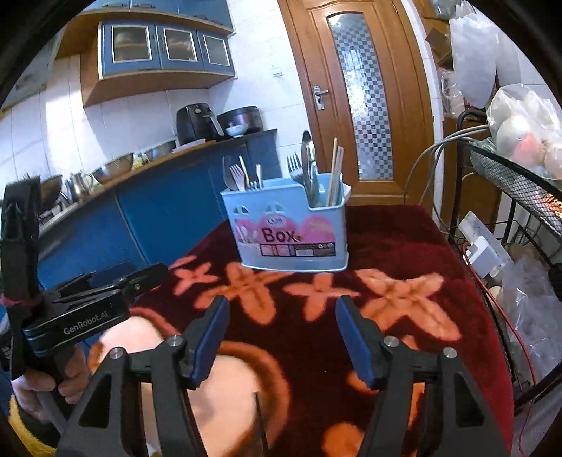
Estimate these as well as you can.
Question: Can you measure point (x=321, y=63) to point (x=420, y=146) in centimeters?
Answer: Around 87.3 centimetres, point to point.

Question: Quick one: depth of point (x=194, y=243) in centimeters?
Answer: 90.7 centimetres, roughly.

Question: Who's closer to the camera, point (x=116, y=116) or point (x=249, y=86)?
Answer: Point (x=116, y=116) is closer.

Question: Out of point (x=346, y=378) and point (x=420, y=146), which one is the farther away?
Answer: Point (x=420, y=146) is deeper.

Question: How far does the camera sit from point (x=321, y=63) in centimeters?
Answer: Its depth is about 105.9 centimetres.

